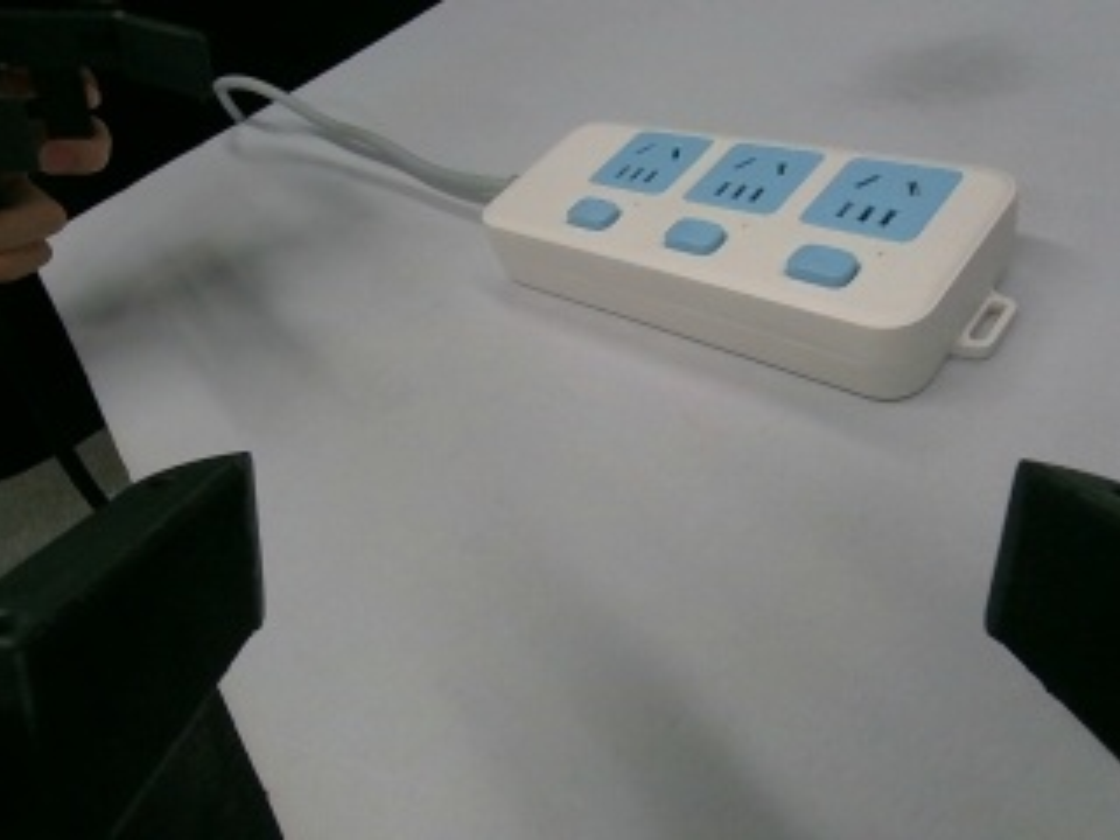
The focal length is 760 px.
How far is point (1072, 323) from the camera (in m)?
0.202
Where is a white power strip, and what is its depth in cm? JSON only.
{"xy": [810, 253], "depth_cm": 20.7}
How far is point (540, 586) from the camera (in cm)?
20.2
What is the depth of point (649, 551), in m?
0.198
